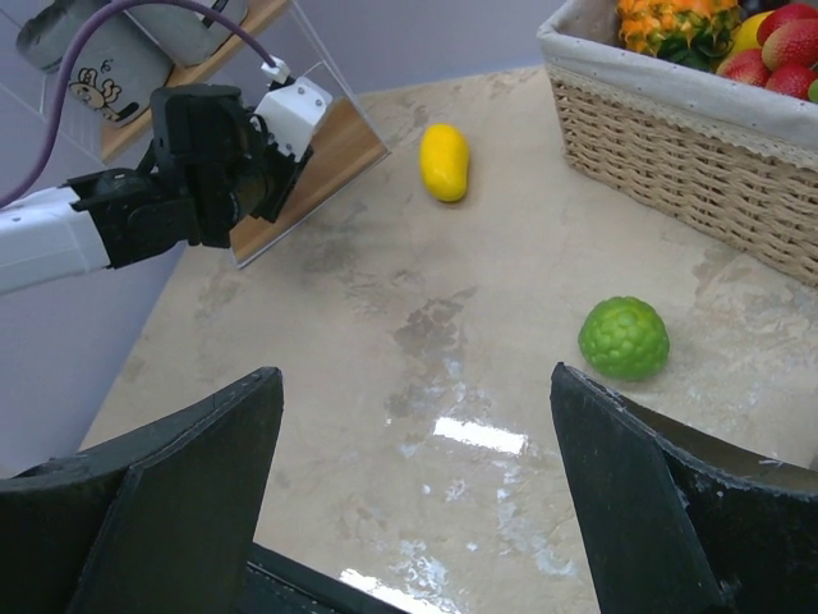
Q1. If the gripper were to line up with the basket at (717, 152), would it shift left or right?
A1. right

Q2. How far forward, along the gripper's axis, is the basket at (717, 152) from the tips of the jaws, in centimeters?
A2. 27.6 centimetres

